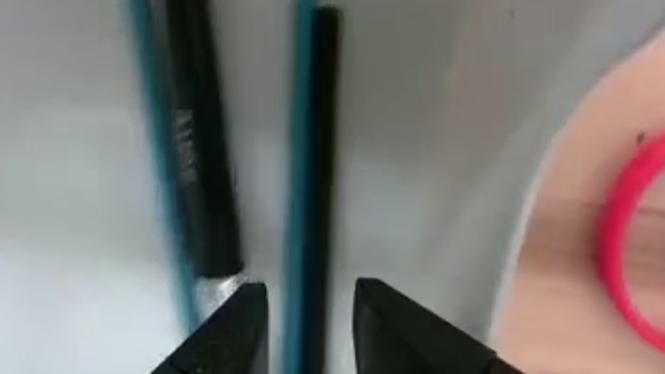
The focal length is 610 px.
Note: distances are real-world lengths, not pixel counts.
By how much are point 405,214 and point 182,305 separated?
0.198ft

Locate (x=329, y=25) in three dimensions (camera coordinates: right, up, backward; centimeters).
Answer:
(-0.1, 3.4, -13.0)

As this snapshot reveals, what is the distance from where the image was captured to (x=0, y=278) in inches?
6.03

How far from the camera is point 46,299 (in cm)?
15.5

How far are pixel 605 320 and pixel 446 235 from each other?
0.142ft

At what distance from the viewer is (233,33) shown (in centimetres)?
13.1

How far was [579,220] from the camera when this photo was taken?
0.143 meters

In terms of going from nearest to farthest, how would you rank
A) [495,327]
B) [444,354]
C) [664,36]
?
[444,354] → [664,36] → [495,327]

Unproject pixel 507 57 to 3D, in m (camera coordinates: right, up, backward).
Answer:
(0.036, 0.027, -0.133)

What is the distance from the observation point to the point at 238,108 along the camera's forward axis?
13.7 centimetres

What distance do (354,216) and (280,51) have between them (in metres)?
0.041

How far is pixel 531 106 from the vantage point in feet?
0.447

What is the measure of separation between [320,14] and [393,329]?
7.2 centimetres

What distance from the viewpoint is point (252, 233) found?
14.7 cm

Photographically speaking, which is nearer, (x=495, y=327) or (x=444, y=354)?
(x=444, y=354)

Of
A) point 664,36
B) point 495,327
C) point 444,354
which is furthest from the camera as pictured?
point 495,327

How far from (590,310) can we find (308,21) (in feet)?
0.308

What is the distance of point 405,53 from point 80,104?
2.93 inches

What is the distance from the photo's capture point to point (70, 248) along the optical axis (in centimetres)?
14.9

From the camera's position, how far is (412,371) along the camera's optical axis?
77 mm

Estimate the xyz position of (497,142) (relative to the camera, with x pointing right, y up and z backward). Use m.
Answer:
(0.035, 0.010, -0.139)

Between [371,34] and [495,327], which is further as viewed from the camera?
[495,327]

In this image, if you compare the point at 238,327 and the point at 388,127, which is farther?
the point at 388,127
